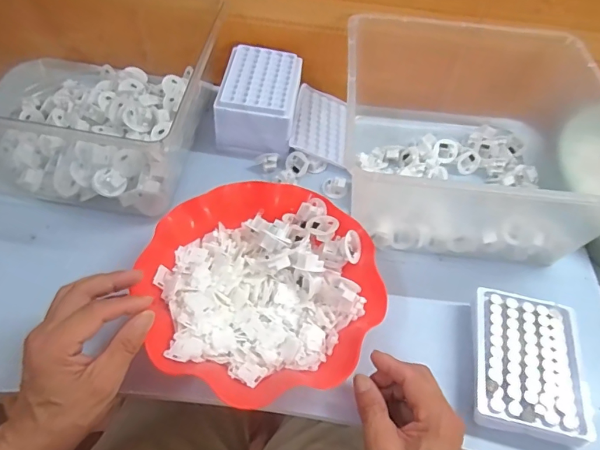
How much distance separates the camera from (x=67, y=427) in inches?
12.40

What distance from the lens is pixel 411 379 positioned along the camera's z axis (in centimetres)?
35.5

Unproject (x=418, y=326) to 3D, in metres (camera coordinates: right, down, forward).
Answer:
(0.126, 0.108, 0.465)

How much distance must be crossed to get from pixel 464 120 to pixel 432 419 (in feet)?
1.498

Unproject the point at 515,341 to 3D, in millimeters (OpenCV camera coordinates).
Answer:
(206, 112, 419)

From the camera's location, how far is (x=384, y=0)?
0.561 meters

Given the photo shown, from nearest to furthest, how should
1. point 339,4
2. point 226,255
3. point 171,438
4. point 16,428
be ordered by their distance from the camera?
point 16,428 < point 226,255 < point 171,438 < point 339,4

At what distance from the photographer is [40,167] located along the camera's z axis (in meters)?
0.501

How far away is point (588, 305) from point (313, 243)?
0.305 m

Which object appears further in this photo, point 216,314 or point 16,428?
point 216,314

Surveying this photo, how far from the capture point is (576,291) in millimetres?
482

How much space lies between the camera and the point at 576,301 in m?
0.473

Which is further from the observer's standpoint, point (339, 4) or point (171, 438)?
point (339, 4)

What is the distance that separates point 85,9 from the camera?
646mm

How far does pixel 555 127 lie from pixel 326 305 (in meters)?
0.429

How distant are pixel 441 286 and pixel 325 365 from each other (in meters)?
0.183

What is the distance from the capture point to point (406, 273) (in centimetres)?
49.9

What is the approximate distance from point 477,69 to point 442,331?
377 mm

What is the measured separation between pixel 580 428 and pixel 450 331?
134 mm

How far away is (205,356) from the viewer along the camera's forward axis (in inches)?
14.96

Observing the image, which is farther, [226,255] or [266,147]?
[266,147]

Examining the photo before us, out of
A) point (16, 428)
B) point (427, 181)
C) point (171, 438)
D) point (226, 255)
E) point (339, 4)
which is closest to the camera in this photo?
point (16, 428)

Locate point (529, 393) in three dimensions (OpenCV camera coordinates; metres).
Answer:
(0.204, 0.150, 0.390)
